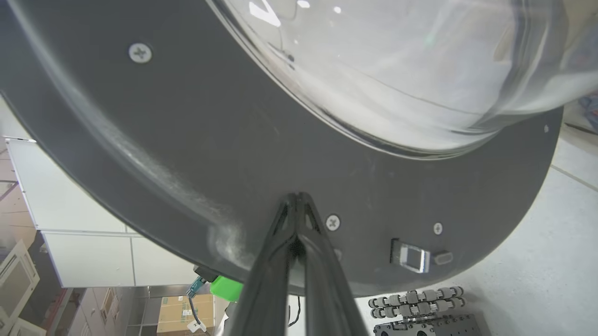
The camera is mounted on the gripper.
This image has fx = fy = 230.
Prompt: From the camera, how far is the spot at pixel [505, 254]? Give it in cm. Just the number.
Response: 41.6

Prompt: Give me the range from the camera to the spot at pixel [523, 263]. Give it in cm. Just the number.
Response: 38.9

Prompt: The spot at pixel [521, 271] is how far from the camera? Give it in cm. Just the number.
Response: 38.9

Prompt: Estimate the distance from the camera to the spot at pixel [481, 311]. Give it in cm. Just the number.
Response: 41.9

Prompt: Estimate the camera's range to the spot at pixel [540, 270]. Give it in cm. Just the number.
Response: 36.8

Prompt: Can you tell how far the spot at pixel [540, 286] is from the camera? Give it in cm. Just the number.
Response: 36.3

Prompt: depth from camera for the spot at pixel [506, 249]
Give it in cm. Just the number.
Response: 41.8

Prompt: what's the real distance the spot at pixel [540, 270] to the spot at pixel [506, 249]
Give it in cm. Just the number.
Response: 5.8

